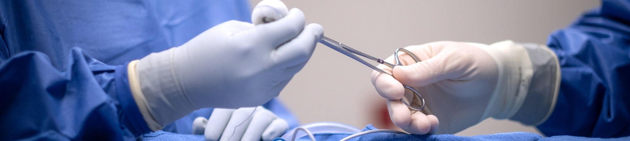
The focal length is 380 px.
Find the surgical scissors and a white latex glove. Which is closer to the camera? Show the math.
Surgical scissors: at (378, 60), depth ≈ 44.3 cm
White latex glove: at (222, 69), depth ≈ 39.0 cm
Depths: 39.0 < 44.3
Closer to the camera: white latex glove
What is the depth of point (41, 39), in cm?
45.7
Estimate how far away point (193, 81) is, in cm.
39.6
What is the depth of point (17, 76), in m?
0.344
